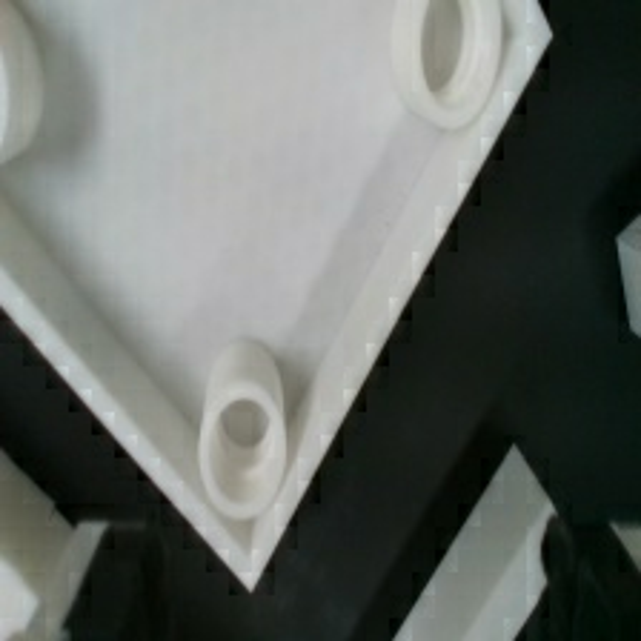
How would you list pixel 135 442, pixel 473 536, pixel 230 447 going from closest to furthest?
pixel 135 442 < pixel 230 447 < pixel 473 536

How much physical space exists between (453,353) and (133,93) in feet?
0.488

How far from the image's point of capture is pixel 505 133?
0.639 ft

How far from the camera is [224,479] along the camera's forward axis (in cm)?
17.9

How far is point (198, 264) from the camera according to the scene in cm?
18.5

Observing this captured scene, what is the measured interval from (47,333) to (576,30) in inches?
8.52

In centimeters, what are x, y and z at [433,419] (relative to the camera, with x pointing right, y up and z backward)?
(5.2, -2.8, -21.5)

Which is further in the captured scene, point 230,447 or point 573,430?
point 573,430

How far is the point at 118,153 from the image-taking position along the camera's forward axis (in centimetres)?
17.3

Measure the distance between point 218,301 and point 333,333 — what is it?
50mm

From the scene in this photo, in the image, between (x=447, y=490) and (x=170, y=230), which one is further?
(x=447, y=490)

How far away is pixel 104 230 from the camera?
177mm

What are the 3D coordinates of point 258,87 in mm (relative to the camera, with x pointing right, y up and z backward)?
(-26, 50, -176)

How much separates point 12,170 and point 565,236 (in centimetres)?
23.0

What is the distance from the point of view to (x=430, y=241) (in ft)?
0.552

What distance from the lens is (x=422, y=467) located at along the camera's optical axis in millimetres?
219

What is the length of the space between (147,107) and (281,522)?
10.4 cm

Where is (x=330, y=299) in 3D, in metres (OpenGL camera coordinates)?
(0.002, 0.004, -0.196)

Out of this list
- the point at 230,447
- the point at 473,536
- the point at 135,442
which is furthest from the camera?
the point at 473,536

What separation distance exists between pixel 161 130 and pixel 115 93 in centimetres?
1.7

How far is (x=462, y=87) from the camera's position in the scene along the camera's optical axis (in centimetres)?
17.2

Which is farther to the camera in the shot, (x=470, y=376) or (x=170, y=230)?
(x=470, y=376)

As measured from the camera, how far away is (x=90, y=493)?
0.195 m
